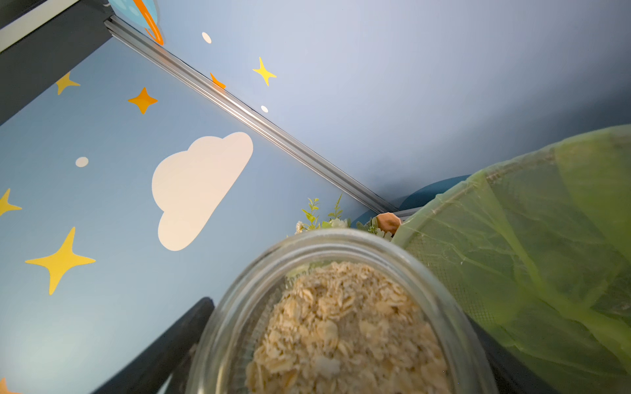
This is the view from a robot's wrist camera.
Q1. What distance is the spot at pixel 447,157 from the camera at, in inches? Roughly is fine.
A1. Approximately 17 in

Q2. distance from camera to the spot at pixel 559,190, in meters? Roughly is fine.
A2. Approximately 0.14 m

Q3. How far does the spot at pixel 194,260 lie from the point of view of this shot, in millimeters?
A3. Approximately 496 mm

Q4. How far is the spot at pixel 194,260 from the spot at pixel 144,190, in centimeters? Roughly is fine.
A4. Approximately 18 cm

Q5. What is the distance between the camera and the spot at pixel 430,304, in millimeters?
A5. Approximately 72 mm

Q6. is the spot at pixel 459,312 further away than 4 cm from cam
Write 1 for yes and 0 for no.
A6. 1

